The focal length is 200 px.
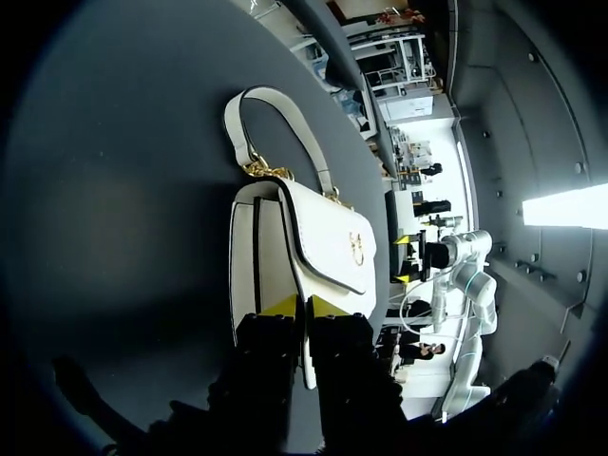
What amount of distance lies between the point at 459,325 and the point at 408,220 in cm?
428.1

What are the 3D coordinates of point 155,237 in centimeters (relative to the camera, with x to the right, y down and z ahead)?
(-8.0, 0.7, 8.7)

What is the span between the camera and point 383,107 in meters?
4.04

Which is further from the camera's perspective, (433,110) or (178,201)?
(433,110)

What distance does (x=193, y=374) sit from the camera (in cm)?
8.8

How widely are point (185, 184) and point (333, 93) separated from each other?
125.4 centimetres

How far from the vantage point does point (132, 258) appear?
0.243 feet

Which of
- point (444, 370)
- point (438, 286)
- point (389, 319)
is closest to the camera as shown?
point (438, 286)

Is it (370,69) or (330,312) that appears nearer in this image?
(330,312)

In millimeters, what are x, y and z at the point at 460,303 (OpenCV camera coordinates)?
(3739, 1857, 3451)

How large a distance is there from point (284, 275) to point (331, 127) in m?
0.31

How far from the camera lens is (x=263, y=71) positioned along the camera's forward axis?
176 millimetres

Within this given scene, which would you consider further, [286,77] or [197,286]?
[286,77]

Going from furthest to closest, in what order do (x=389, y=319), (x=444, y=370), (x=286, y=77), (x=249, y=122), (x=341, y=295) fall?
(x=444, y=370) > (x=389, y=319) > (x=286, y=77) > (x=249, y=122) > (x=341, y=295)

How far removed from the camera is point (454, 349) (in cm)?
329.9

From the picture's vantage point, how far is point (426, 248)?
48.9cm

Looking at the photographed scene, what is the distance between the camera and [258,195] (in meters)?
0.12

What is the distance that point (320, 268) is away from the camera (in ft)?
0.37

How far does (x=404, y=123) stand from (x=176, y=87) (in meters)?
5.91

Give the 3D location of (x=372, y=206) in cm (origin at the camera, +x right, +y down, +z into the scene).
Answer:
(21.3, -5.9, 59.2)

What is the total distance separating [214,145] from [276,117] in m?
0.10

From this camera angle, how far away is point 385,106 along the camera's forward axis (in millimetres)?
4003

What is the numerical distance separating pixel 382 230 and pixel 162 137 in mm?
740
